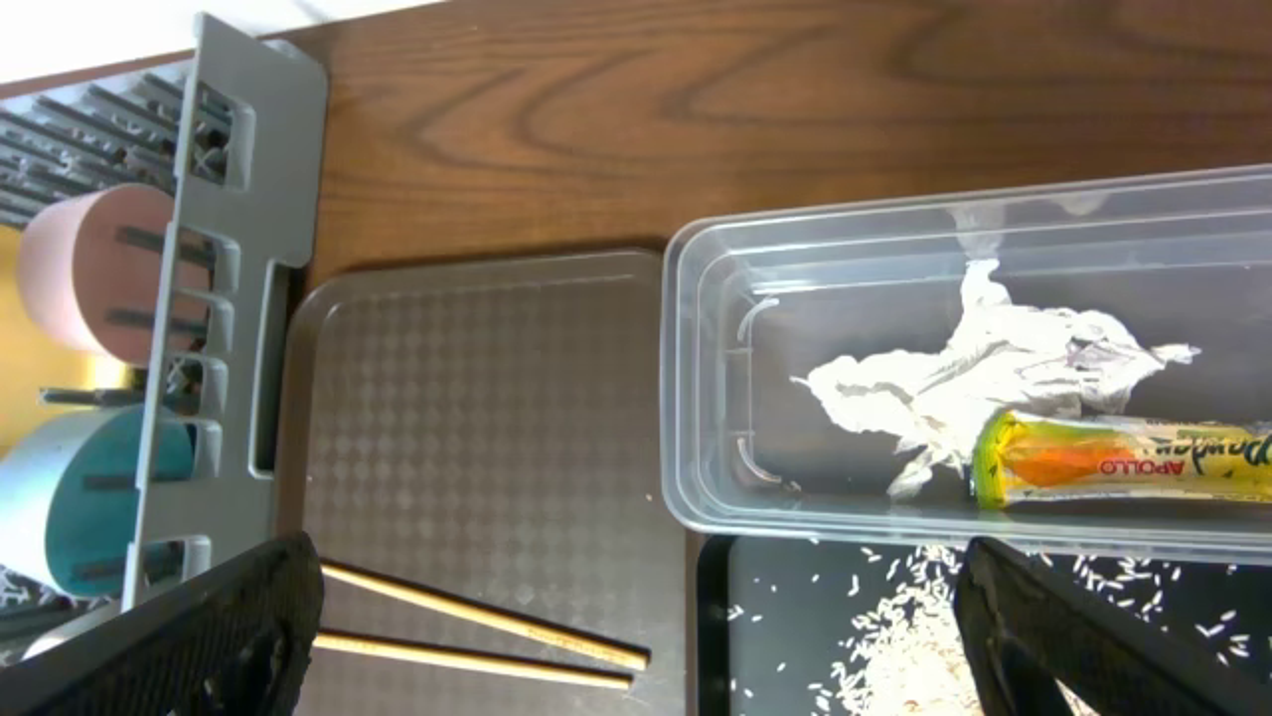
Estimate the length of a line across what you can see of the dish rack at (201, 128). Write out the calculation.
True size ≈ 30.2 cm
Edges: (139, 73), (273, 500)
Size in the image = √((273 - 139)² + (500 - 73)²) = 448 px
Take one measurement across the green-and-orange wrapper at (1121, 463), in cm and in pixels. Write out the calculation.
True size ≈ 3.5 cm
Edges: (1121, 418), (1121, 498)
Size in the image = 498 - 418 = 80 px
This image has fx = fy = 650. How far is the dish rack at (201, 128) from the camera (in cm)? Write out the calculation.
Depth = focal length × true size / size in the image = 650 × 30.2 / 448 = 43.8 cm
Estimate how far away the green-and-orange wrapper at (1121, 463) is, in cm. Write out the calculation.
Depth = focal length × true size / size in the image = 650 × 3.5 / 80 = 28.4 cm
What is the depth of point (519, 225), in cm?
42.7
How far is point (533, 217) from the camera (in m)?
0.424
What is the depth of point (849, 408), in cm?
33.1
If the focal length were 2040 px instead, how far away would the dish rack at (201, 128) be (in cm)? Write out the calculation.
Depth = focal length × true size / size in the image = 2040 × 30.2 / 448 = 137.5 cm
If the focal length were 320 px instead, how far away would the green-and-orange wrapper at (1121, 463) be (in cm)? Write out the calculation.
Depth = focal length × true size / size in the image = 320 × 3.5 / 80 = 14.0 cm
